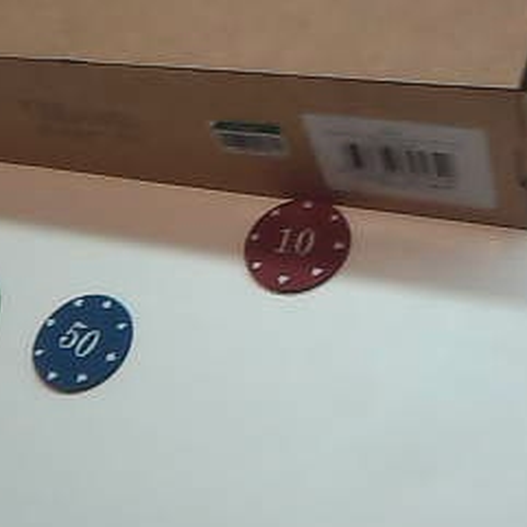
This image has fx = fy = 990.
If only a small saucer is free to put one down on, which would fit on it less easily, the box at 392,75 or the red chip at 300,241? the box
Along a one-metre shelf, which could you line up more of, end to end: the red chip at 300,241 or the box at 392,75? the red chip
